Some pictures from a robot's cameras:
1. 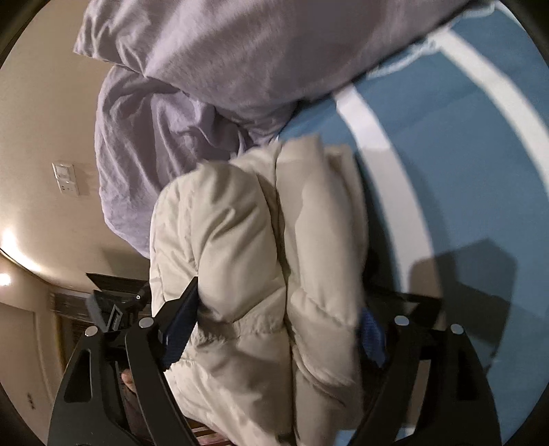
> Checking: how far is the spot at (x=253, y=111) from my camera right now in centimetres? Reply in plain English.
The distance from the camera to the spot at (x=253, y=111) is 23.3 centimeters.
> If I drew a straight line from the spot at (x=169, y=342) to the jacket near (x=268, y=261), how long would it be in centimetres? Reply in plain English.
The direct distance between the spot at (x=169, y=342) and the jacket near (x=268, y=261) works out to 6.2 centimeters.
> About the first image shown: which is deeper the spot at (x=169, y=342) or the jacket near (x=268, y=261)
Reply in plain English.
Between the spot at (x=169, y=342) and the jacket near (x=268, y=261), the object deeper in the scene is the jacket near (x=268, y=261).
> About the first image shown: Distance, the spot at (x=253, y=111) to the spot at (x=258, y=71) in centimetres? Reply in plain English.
Straight-line distance, the spot at (x=253, y=111) to the spot at (x=258, y=71): 6.9 centimeters.
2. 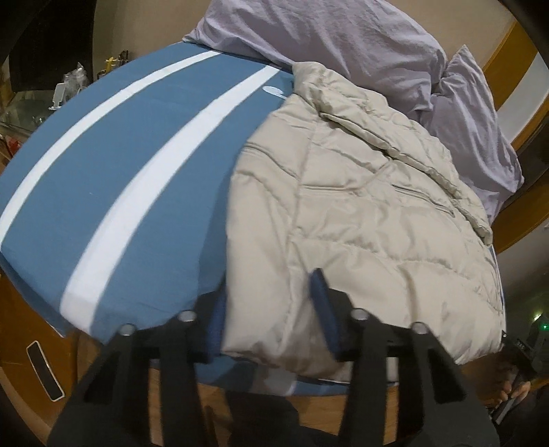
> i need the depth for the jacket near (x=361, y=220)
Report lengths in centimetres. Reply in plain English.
The jacket near (x=361, y=220) sits 15.1 centimeters from the camera.
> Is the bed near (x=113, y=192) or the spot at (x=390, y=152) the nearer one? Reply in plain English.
Between the bed near (x=113, y=192) and the spot at (x=390, y=152), the one more in the foreground is the bed near (x=113, y=192).
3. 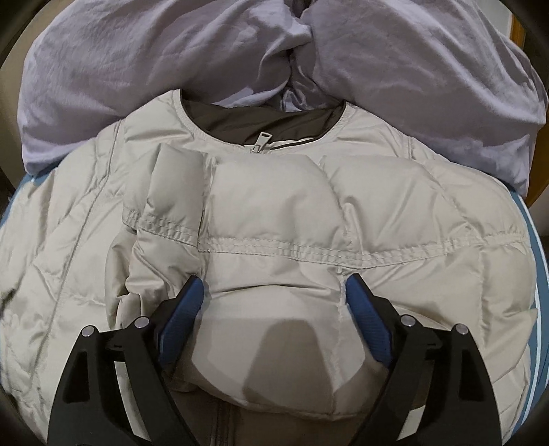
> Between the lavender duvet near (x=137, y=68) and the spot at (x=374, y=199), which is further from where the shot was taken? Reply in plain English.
From the camera's viewpoint, the farther of the spot at (x=374, y=199) and the lavender duvet near (x=137, y=68) is the lavender duvet near (x=137, y=68).
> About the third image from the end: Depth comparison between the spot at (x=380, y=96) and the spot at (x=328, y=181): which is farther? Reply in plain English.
Between the spot at (x=380, y=96) and the spot at (x=328, y=181), the greater distance from the camera belongs to the spot at (x=380, y=96).
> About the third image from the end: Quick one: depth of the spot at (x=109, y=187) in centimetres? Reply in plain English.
The photo places the spot at (x=109, y=187) at a depth of 33.7 centimeters.
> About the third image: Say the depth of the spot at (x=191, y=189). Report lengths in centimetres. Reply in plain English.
From the lens, the spot at (x=191, y=189) is about 11.9 centimeters away.
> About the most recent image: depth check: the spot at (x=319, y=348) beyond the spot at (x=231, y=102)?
No.
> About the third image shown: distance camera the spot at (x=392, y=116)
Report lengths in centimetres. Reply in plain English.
The z-distance from the camera to the spot at (x=392, y=116) is 19.9 centimeters.
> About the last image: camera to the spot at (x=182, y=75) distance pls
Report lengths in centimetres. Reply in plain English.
The spot at (x=182, y=75) is at a depth of 18.3 centimeters.
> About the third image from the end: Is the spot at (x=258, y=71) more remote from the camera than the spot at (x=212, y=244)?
Yes.
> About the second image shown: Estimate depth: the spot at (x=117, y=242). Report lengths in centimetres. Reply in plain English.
Along the camera's viewing axis, the spot at (x=117, y=242) is 11.4 centimeters out.
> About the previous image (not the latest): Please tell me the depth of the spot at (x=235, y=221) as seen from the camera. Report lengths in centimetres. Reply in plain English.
The distance from the camera to the spot at (x=235, y=221) is 11.4 centimeters.
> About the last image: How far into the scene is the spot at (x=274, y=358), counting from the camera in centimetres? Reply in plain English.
From where the picture was taken, the spot at (x=274, y=358) is about 8.5 centimeters away.
